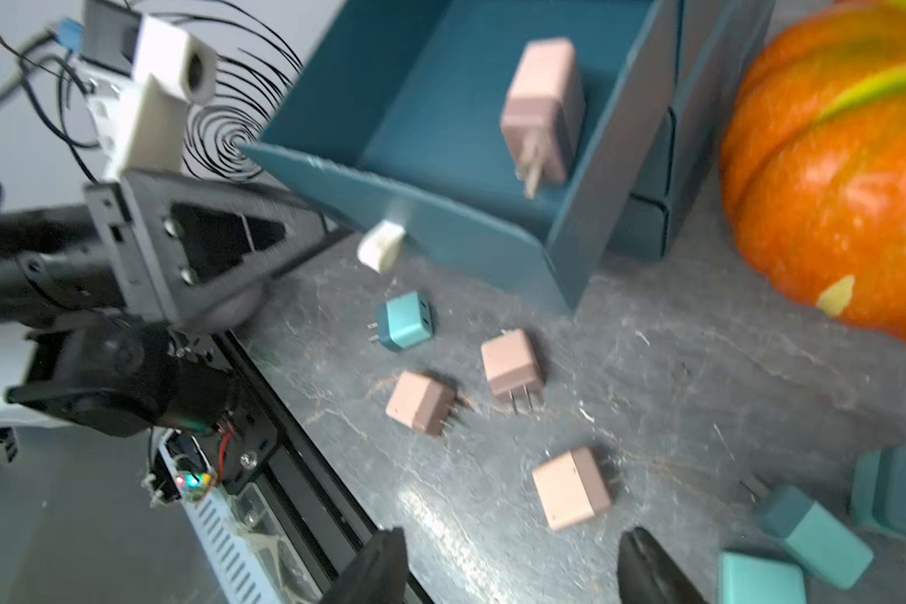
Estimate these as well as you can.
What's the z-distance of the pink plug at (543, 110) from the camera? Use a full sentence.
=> The camera sees the pink plug at (543, 110) at a depth of 16.9cm.
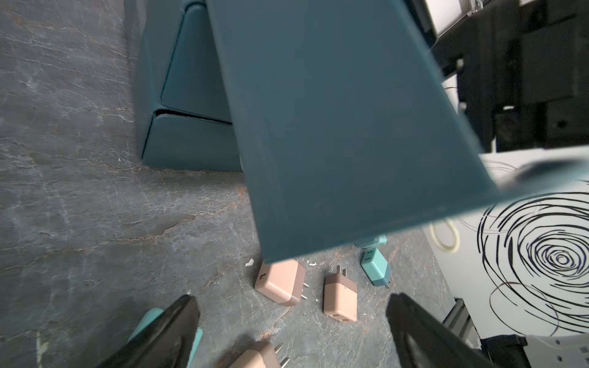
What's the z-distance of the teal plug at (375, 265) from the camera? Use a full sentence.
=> The camera sees the teal plug at (375, 265) at a depth of 34.3cm.
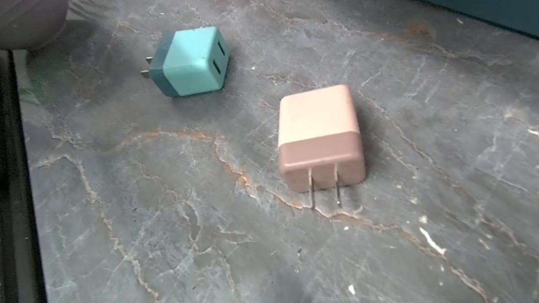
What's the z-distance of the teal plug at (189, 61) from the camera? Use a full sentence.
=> The camera sees the teal plug at (189, 61) at a depth of 19.9cm.
